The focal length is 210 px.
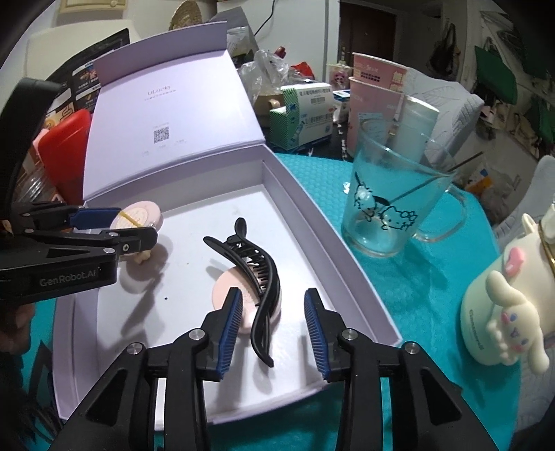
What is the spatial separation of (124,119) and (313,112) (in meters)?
0.279

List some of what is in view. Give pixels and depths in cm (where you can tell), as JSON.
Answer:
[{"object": "round pink compact", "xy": [138, 216], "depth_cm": 16.2}, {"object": "pink disc", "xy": [222, 284], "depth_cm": 14.8}, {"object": "black hair clip", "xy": [256, 273], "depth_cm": 13.8}, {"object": "glass mug", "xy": [392, 205]}, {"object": "white Cinnamoroll bottle", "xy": [500, 312]}, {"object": "open lavender box", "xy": [315, 228], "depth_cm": 16.0}]

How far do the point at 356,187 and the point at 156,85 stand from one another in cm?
29.1

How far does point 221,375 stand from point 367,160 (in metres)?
0.151

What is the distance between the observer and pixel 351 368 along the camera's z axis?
2.38 inches

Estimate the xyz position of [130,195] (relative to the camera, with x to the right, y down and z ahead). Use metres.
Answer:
(-0.157, -0.046, 0.195)

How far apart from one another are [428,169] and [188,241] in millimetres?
212

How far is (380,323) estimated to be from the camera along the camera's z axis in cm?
10.3

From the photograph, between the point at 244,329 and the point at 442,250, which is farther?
the point at 442,250

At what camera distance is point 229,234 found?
0.206 metres

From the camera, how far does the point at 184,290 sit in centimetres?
16.7

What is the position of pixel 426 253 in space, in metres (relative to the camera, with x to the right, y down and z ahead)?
(0.168, 0.018, 0.189)

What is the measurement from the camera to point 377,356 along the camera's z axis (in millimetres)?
68

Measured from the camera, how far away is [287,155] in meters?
0.293

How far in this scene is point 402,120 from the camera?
0.788ft

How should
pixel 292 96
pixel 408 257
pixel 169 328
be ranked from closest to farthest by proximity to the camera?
pixel 169 328
pixel 408 257
pixel 292 96

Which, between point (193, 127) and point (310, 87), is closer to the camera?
point (193, 127)

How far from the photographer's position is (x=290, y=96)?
0.831 ft
